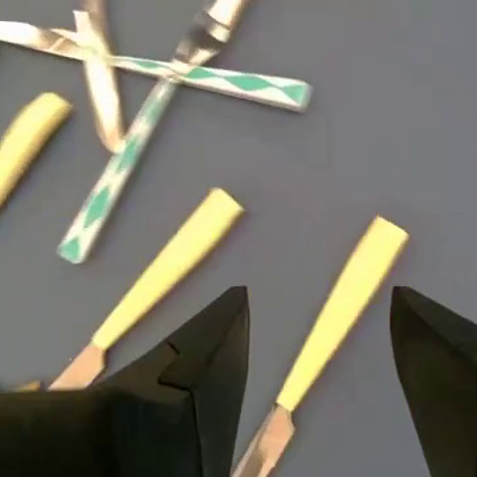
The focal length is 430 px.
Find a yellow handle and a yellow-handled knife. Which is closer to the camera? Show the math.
Yellow handle: pixel (370, 263), depth: about 22.5 cm
Yellow-handled knife: pixel (37, 121), depth: about 25.8 cm
Depths: 22.5 < 25.8
Closer: yellow handle
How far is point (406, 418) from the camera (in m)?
0.219
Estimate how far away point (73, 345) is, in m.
0.246
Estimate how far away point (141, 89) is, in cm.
26.3
